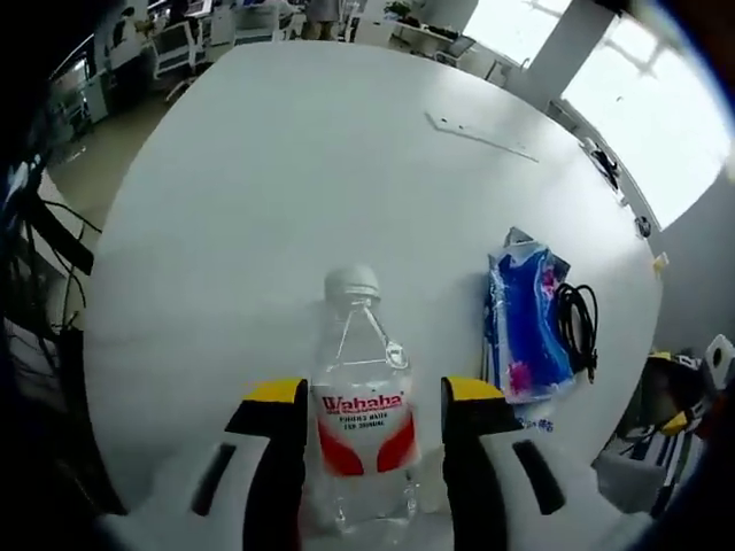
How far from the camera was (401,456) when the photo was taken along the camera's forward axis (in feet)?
0.29

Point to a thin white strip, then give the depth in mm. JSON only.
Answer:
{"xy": [480, 136], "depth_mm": 364}

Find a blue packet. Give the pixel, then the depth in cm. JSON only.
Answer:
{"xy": [523, 310], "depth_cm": 17.7}

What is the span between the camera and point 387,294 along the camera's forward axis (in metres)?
0.18

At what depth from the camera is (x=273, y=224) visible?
0.612 feet

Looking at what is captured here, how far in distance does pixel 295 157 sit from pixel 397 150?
12.3 centimetres

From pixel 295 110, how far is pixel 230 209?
188mm

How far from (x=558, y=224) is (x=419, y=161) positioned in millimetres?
262

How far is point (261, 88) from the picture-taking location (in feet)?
0.93

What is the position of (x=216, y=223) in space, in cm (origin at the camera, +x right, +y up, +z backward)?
(-13.6, 4.3, -17.3)

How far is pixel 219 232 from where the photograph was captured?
0.17 m

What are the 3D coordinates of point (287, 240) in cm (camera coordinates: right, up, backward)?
(-7.0, 2.6, -18.3)

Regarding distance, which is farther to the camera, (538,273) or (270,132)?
(270,132)

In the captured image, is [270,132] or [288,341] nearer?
[288,341]

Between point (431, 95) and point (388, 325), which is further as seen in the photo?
point (431, 95)

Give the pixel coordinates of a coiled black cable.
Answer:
(580, 327)

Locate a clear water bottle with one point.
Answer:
(365, 413)

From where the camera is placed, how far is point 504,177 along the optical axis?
0.32 m

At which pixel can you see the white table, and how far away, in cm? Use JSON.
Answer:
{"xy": [264, 195], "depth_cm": 19.6}

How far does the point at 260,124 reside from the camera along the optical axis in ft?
0.78

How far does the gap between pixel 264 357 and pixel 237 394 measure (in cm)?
3.4

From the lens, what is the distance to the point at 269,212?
0.19m
